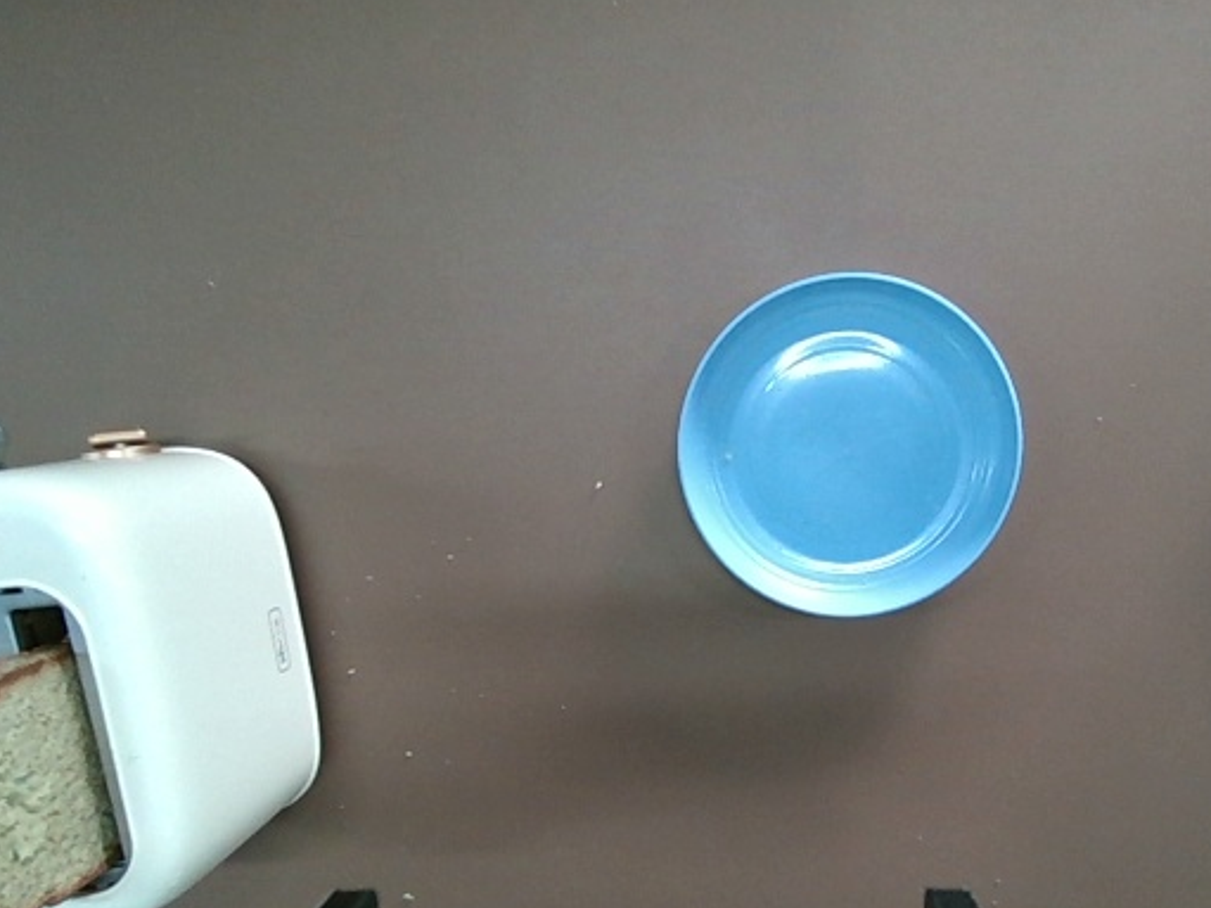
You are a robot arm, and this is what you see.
- Not the length, the width: how wide is the blue plate in centimetres?
= 19.8
- Tell me how far into the scene the blue plate sits, measured from the camera. Report lengths in centimetres.
= 54.5
- For this image, determine the depth of the toaster. Report lengths in centimetres.
= 43.0
